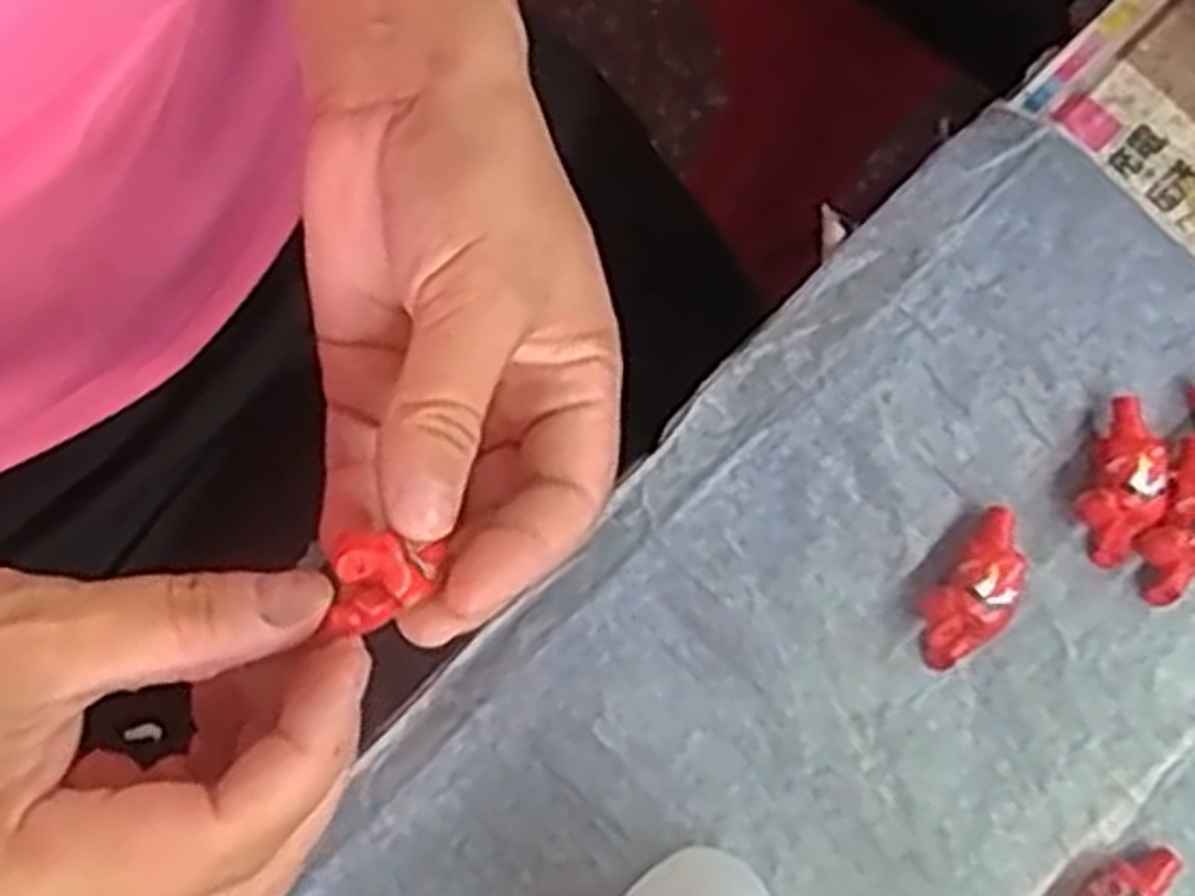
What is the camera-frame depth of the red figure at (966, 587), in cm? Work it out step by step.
Edge pixels: (1016, 522), (924, 664)
Real size across the line of sight ≈ 4.3 cm
Size in the image = √((1016 - 924)² + (664 - 522)²) = 169 px
Focal length ≈ 1300 px
Distance = focal length · real size / size in the image = 1300 · 4.3 / 169 = 33.1 cm
